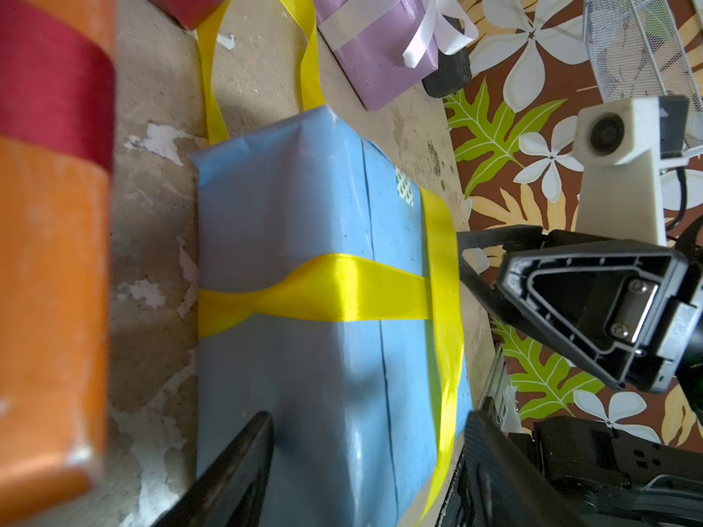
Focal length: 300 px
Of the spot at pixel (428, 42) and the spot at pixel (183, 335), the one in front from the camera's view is the spot at pixel (183, 335).
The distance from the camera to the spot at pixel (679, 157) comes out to 14.8 centimeters.
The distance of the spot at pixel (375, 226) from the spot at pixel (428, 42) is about 21.5 centimeters.
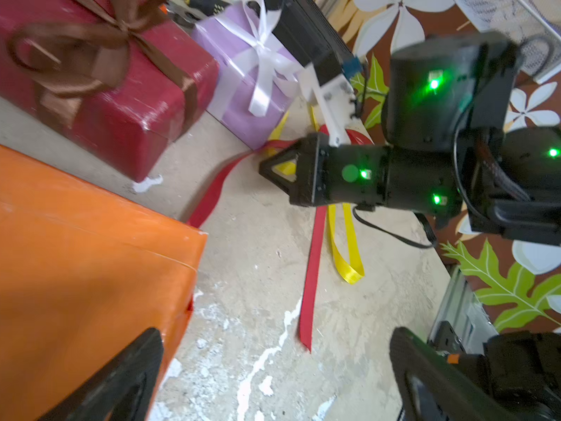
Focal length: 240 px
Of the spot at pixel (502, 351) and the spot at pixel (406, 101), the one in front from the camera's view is the spot at pixel (406, 101).
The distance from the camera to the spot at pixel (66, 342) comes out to 11.1 centimeters.
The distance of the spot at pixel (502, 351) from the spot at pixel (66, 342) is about 46.3 centimeters.
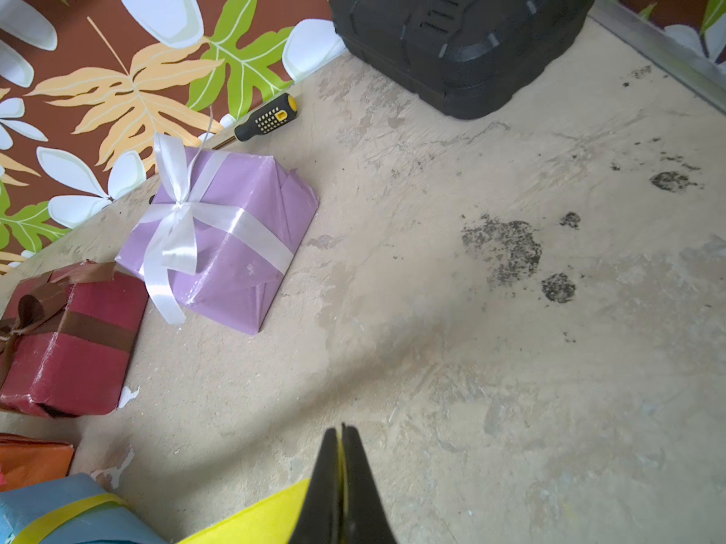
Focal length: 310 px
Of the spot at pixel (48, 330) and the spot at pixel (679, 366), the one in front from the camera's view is the spot at pixel (679, 366).
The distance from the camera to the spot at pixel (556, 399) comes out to 19.0 centimeters.
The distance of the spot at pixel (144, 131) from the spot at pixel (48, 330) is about 32.0 centimeters.
